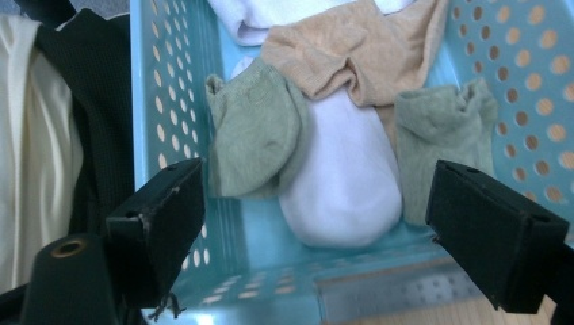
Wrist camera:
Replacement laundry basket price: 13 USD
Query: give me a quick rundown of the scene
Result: A light blue perforated basket holds several socks in green, white and beige. Black gripper fingers reach in from the bottom corners, and some cream and black fabric lies to the left of the basket.
Query: How far does the white sock at [345, 168] sit from the surface at [50, 163], in mm? Just the number.
Result: 204
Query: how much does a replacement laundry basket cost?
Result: A replacement laundry basket costs 13 USD.
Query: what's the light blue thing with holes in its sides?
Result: It's a plastic basket.
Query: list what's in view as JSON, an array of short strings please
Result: ["blue plastic basket", "green socks", "white socks", "beige sock", "cream fabric", "black fabric", "black gripper fingers"]
Query: distance camera the white sock at [345, 168]
Report lengths in mm. Just the number.
Result: 179
Query: From where this photo was taken, how far away is the surface at [383, 152], in mm? Just the number.
Result: 187
